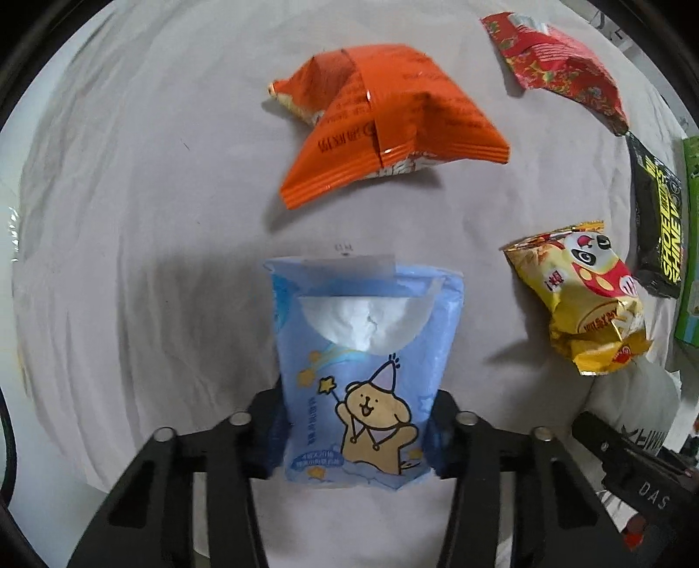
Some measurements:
**Question:** Distance of the surface at (x=304, y=305) from the lens?
**Answer:** The surface at (x=304, y=305) sits about 7.6 cm away.

**Question:** Could you estimate how much farther the surface at (x=271, y=136) is from the camera than the light blue tissue pack at (x=365, y=363)?
**Answer:** I'd say 2.5 cm.

**Question:** Report the depth value at the grey cloth at (x=153, y=219).
**Answer:** It's 10.5 cm away.

